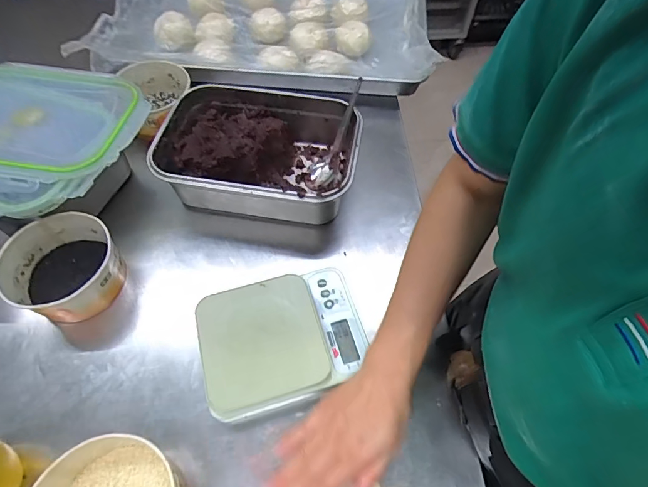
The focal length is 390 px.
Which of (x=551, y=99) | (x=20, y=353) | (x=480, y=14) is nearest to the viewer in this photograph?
(x=551, y=99)

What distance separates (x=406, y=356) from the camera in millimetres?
380

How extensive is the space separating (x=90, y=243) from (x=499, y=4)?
7.812ft

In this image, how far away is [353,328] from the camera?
487 mm

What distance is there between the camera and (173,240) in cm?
58.2

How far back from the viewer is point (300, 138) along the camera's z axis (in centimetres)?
67.4

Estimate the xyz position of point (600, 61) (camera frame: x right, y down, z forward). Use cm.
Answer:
(13.6, -8.9, 19.3)

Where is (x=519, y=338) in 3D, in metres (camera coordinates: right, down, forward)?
(0.133, 0.065, 0.267)

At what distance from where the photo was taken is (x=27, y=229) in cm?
50.7

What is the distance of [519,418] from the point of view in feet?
0.92

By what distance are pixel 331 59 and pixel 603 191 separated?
2.051 ft

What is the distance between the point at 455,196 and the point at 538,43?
0.16 m

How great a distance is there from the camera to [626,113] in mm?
184

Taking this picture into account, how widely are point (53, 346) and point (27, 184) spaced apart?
20.6 centimetres

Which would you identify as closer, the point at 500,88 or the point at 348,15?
the point at 500,88

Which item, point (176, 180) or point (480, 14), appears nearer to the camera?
point (176, 180)

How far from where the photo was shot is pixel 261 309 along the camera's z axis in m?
0.49

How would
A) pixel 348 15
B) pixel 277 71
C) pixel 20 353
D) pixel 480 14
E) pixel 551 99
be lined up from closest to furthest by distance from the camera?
1. pixel 551 99
2. pixel 20 353
3. pixel 277 71
4. pixel 348 15
5. pixel 480 14

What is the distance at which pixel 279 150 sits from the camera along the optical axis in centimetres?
61.7

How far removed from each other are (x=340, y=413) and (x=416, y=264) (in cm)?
16.5

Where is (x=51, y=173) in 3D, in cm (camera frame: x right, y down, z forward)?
(-34.5, -8.8, 49.6)

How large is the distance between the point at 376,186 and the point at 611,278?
0.44 metres

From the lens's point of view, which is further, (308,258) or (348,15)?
(348,15)
